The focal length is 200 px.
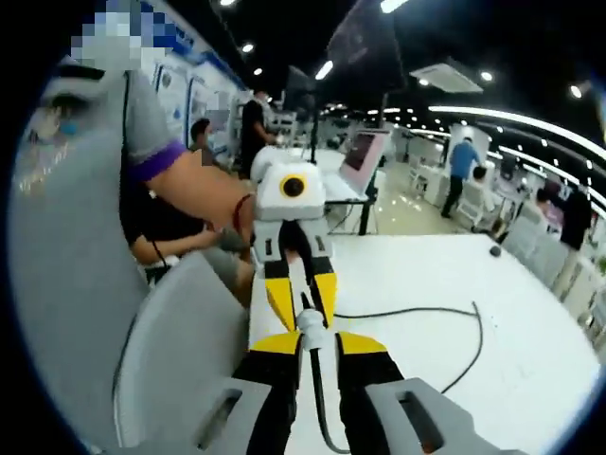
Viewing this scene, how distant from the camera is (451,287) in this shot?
486 mm

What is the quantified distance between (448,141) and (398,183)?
7.064 feet

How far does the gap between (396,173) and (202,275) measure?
5.91 metres

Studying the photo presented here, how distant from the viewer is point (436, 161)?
4.49 metres

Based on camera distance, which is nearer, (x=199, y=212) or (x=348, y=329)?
(x=199, y=212)

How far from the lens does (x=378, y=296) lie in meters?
0.47

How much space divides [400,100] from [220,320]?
5895 mm

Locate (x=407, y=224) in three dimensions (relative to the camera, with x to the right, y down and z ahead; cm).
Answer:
(142.8, -20.6, 279.1)

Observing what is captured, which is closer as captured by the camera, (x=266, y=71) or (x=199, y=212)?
(x=199, y=212)

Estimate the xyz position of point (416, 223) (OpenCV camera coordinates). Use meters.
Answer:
(1.603, -0.227, 2.827)

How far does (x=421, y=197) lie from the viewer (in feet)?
12.95

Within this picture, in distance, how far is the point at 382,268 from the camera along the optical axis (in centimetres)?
56.6

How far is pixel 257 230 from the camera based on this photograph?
217mm

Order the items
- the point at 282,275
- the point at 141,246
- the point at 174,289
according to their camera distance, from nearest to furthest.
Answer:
the point at 282,275, the point at 174,289, the point at 141,246

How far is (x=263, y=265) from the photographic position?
19.8 cm

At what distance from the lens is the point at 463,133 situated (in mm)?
3801

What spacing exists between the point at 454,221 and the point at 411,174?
164.5 cm

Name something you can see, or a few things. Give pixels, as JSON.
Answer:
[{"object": "gland", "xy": [308, 324]}, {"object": "cable", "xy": [317, 388]}]
